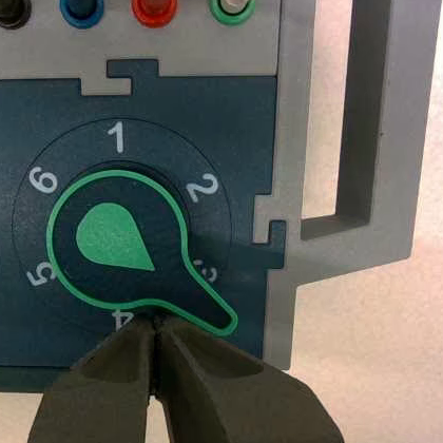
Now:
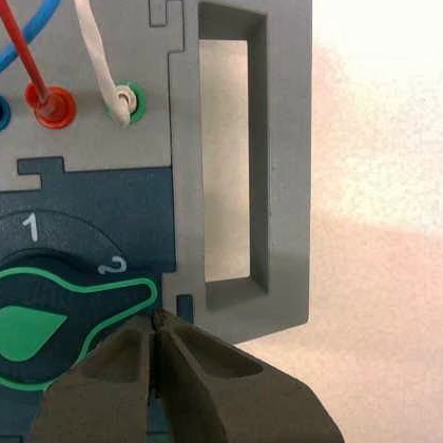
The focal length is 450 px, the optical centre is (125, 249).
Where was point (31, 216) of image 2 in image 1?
[117, 125]
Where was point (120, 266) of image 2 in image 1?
[212, 185]
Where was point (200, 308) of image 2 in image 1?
[293, 237]
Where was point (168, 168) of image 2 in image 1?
[273, 77]
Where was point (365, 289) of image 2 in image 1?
[436, 249]
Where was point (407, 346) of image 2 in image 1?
out of view
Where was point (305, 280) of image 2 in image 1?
[412, 210]
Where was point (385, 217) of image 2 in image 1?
out of view
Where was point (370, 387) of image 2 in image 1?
[433, 354]
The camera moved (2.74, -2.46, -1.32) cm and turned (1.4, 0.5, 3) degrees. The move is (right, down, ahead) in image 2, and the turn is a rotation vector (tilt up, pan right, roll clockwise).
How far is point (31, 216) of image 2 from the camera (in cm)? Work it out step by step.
Same point in image 1: (117, 125)
Lens distortion: small
Without the rotation = (117, 125) rotated by (-1.4, -0.5, -3) degrees = (107, 137)
Shift in y = 137 − 216 = -79 px
Pixels from centre = 137 − 249 = -112 px
Depth = (focal length × move down − pixels from centre × move ahead) / shift = (450 × (-2.46) − (-112) × (-1.32)) / (-79) = (-1107 − 147.84) / (-79) = -1254.84 / (-79) = 15.9 cm
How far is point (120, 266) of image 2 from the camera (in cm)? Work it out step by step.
Same point in image 1: (212, 185)
Lens distortion: small
Without the rotation = (212, 185) rotated by (-1.4, -0.5, -3) degrees = (204, 192)
Shift in x = 204 − 120 = 84 px
Pixels from centre = 204 − 125 = 79 px
Depth = (focal length × move right − pixels from centre × move ahead) / shift = (450 × 2.74 − 79 × (-1.32)) / 84 = (1233 − (-104.28)) / 84 = 1337.28 / 84 = 15.9 cm
